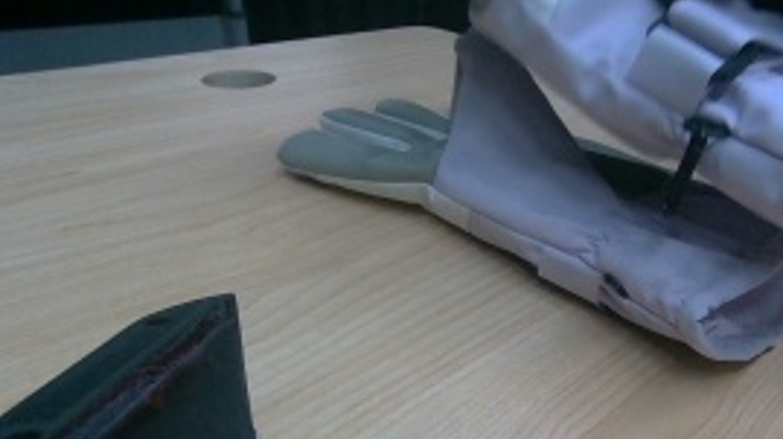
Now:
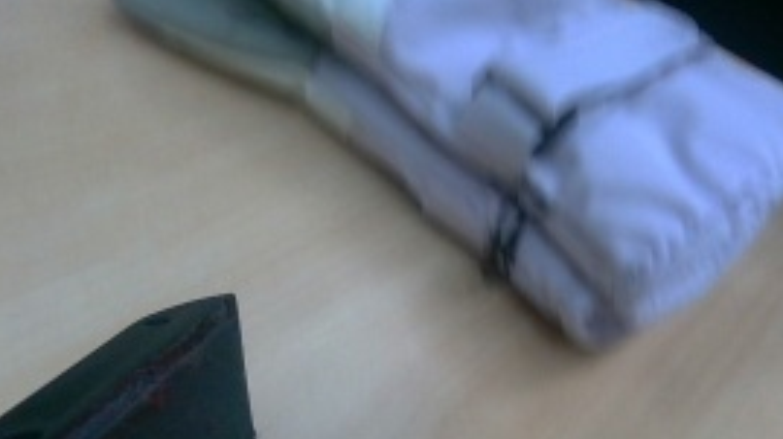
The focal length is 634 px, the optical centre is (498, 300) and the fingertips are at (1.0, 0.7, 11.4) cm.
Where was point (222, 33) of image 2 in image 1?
[360, 166]
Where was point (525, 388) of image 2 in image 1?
[658, 413]
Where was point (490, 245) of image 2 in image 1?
[602, 285]
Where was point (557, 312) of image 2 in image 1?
[676, 328]
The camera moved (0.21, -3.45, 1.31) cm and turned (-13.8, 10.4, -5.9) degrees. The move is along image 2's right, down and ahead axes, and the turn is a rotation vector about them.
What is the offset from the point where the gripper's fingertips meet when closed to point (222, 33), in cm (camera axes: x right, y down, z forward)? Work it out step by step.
In image 1: (360, 166)
Lens distortion: small
With the camera's turn undone = (360, 166) rotated by (13.8, -10.4, 5.9) degrees = (239, -43)
Disparity in y = -43 − 33 = -76 px
Pixels from centre = -43 − 300 = -343 px
Depth = (focal length × move down − pixels from centre × move ahead) / disparity = (634 × (-3.45) − (-343) × 1.31) / (-76) = (-2187.3 − (-449.33)) / (-76) = -1737.97 / (-76) = 22.9 cm
Right of the camera = (x − centre x) × depth / focal length = (222 − 498) × 22.9 / 634 = -10.0 cm
Down from the camera = (y − centre y) × depth / focal length = (33 − 300) × 22.9 / 634 = -9.6 cm
Offset = (right, down, depth) − fingertips = (-10.0, -9.6, 22.9) − (1.0, 0.7, 11.4) = (-11.0, -10.3, 11.5) cm
Between the fingers? no
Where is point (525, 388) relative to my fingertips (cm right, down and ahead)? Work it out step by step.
In image 1: (658, 413)
Lens distortion: small
With the camera's turn undone = (658, 413) rotated by (13.8, -10.4, 5.9) degrees = (534, 267)
Disparity in y = 267 − 388 = -121 px
Pixels from centre = 267 − 300 = -33 px
Depth = (focal length × move down − pixels from centre × move ahead) / disparity = (634 × (-3.45) − (-33) × 1.31) / (-121) = (-2187.3 − (-43.23)) / (-121) = -2144.07 / (-121) = 17.7 cm
Right of the camera = (x − centre x) × depth / focal length = (525 − 498) × 17.7 / 634 = 0.8 cm
Down from the camera = (y − centre y) × depth / focal length = (388 − 300) × 17.7 / 634 = 2.5 cm
Offset = (right, down, depth) − fingertips = (0.8, 2.5, 17.7) − (1.0, 0.7, 11.4) = (-0.2, 1.8, 6.3) cm
Between the fingers? no
